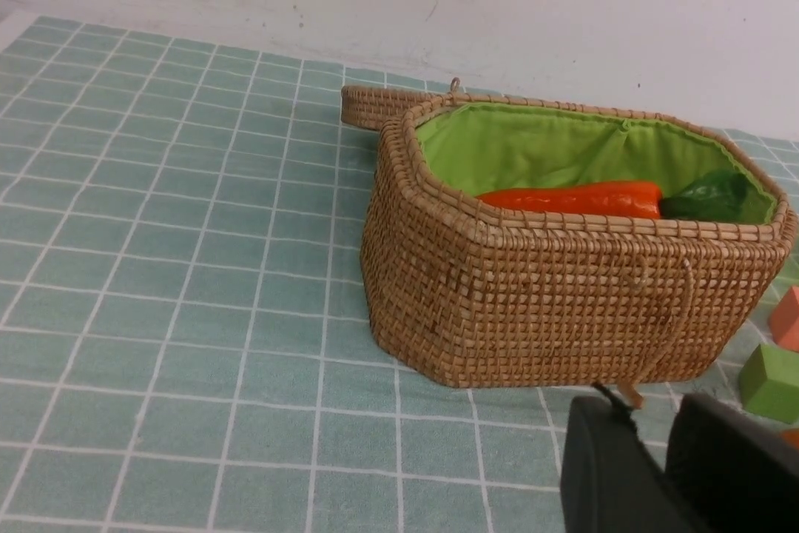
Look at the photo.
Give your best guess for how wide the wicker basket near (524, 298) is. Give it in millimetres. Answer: 259 mm.
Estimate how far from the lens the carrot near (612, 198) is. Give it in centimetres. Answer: 45.5 cm.
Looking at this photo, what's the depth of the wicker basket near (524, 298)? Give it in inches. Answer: 15.0 in.
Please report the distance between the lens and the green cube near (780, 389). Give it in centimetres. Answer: 43.7 cm.
